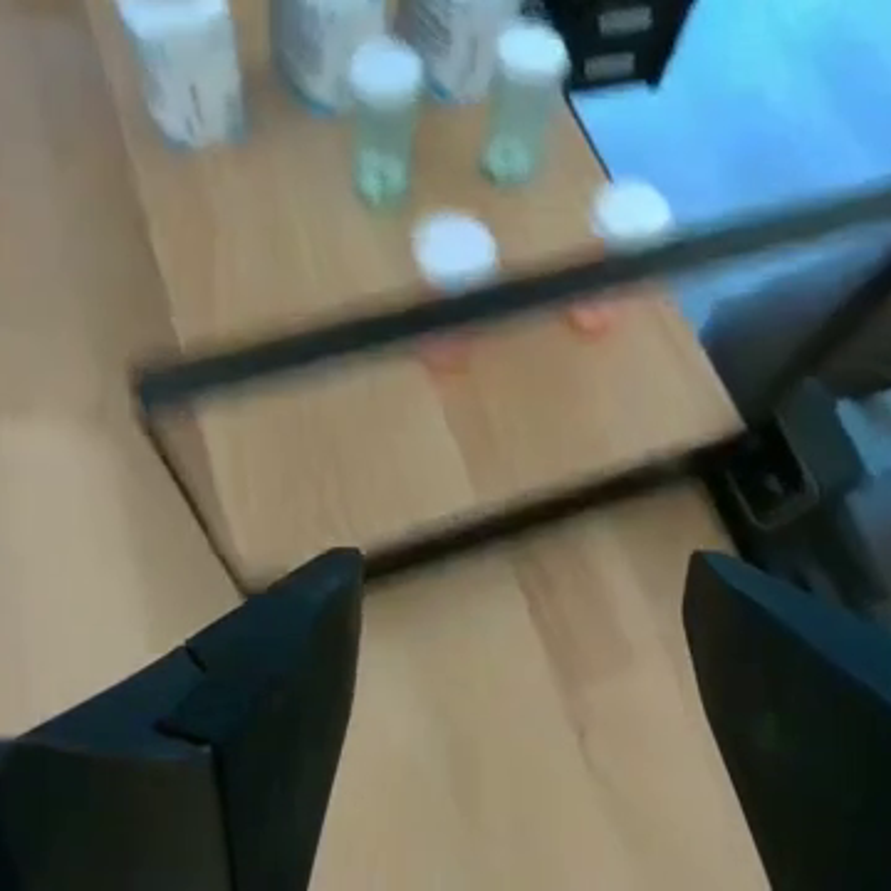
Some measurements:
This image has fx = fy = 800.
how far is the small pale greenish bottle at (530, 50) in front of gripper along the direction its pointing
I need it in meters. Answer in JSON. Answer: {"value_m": 0.23}
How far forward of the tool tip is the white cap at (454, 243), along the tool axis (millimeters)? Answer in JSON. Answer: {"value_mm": 167}
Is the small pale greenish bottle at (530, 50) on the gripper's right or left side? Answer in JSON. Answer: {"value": "right"}
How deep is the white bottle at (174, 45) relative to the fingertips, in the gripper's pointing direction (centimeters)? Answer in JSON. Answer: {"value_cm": 24}
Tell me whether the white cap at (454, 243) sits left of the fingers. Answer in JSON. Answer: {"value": true}
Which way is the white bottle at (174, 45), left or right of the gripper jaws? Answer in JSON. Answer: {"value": "left"}
